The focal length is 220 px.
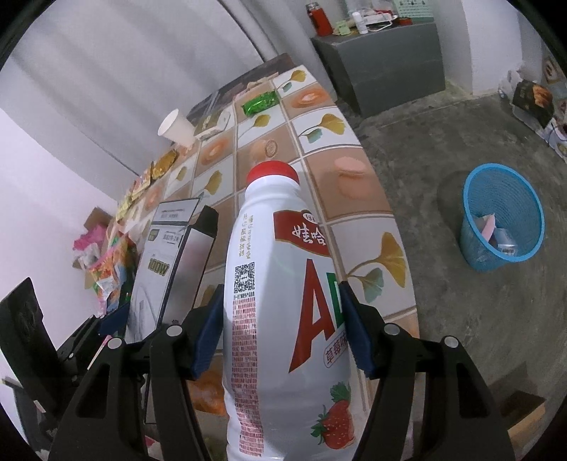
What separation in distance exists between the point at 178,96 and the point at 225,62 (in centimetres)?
30.0

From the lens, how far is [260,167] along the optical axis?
149mm

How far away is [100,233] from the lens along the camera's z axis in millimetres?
1025

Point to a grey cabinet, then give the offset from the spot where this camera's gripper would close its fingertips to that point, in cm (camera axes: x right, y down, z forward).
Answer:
[383,60], offset (41.7, -74.9, 48.0)

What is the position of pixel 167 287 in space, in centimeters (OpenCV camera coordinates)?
(-8.4, 3.9, 14.2)

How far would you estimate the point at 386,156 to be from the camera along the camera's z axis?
73.9 centimetres

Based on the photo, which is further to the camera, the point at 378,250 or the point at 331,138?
the point at 331,138

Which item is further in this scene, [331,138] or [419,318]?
[419,318]

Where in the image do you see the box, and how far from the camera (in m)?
(167, 255), 0.157 m

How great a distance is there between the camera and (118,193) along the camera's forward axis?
1057mm

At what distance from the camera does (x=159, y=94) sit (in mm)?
830

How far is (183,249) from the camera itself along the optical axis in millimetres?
152

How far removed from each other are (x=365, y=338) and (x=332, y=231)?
12.5cm

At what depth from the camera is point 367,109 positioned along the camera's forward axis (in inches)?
32.35

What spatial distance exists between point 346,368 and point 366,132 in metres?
0.971

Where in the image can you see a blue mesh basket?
(475, 245)

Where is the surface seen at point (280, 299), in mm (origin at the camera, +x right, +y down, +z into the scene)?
(0, 26, 85)

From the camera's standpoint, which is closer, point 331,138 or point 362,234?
point 362,234

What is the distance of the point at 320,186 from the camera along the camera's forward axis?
0.217 meters

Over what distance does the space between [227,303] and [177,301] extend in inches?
3.08
